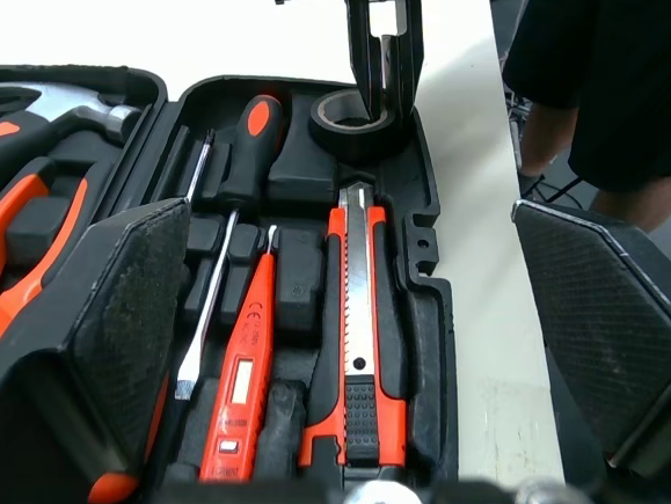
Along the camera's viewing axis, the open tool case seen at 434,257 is 7.8 inches out.
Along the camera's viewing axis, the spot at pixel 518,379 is 7.9 inches out.
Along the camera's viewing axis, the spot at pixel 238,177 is 8.7 inches out.
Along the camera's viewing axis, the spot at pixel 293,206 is 8.9 inches out.
